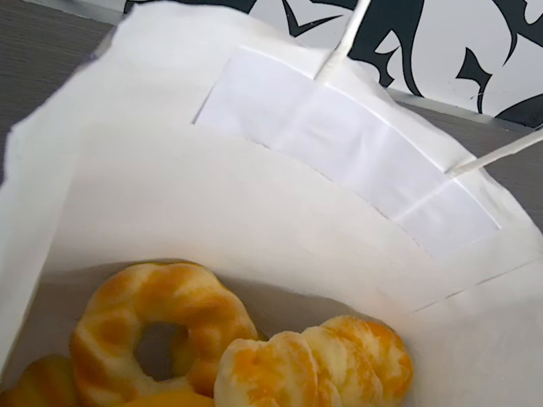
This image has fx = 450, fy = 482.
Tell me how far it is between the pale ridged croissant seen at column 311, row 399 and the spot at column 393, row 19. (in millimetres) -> approx. 466 mm
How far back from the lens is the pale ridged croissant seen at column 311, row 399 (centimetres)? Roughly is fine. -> approx. 20 cm
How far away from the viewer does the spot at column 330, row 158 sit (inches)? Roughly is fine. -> approx. 8 in
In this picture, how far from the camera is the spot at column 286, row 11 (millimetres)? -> approx. 508 mm
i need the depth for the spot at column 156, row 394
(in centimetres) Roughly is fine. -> approx. 22 cm
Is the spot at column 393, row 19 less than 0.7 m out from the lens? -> yes
